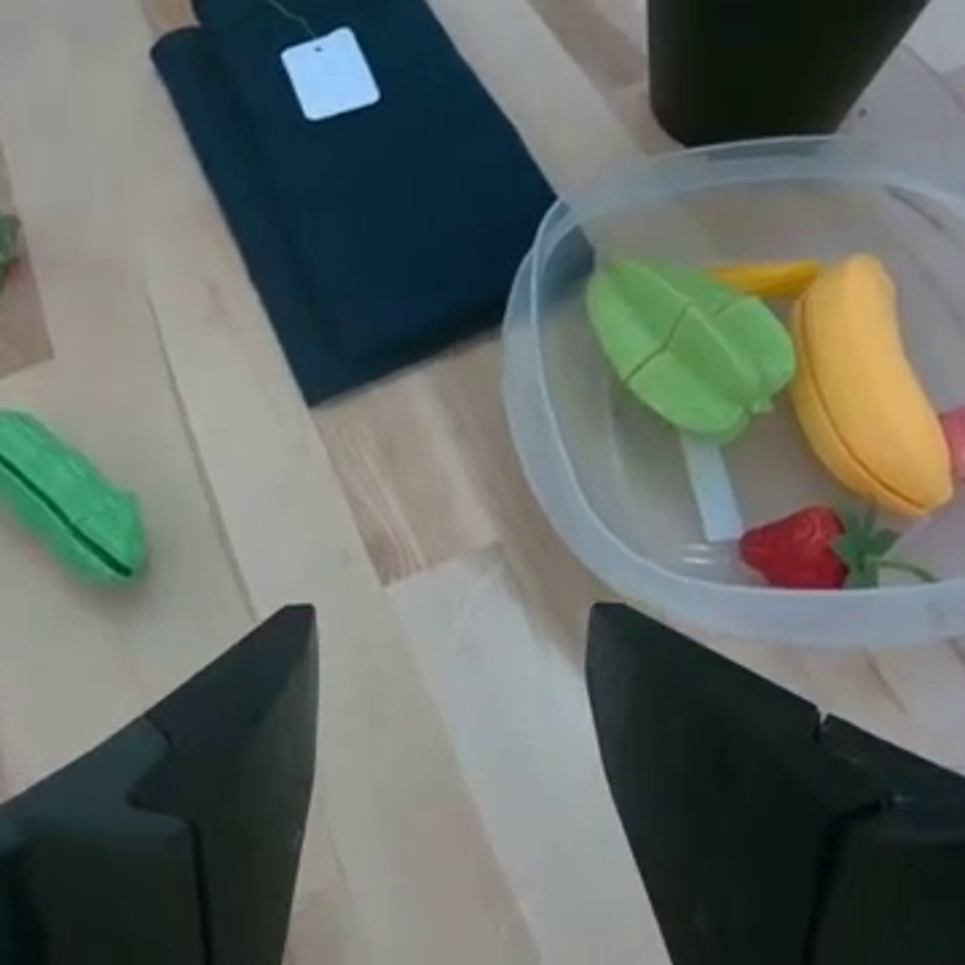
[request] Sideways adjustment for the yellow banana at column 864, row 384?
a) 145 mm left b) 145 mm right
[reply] b
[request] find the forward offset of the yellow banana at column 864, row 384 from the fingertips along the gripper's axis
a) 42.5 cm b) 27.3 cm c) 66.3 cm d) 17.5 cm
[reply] d
